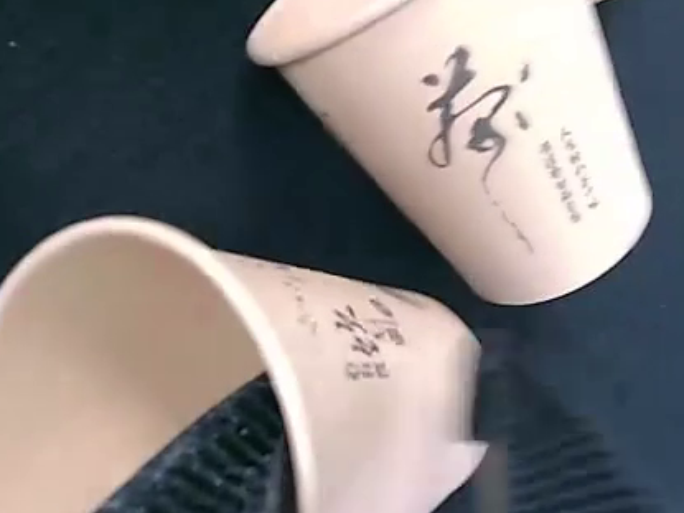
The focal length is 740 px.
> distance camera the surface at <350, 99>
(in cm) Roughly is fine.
Approximately 15cm.
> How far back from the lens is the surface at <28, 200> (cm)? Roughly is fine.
Approximately 16cm.
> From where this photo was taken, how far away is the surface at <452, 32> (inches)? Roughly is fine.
Approximately 5in.
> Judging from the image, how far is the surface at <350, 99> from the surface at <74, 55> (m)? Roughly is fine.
Approximately 0.06m.
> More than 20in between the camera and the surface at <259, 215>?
No.
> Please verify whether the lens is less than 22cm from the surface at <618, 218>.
Yes.
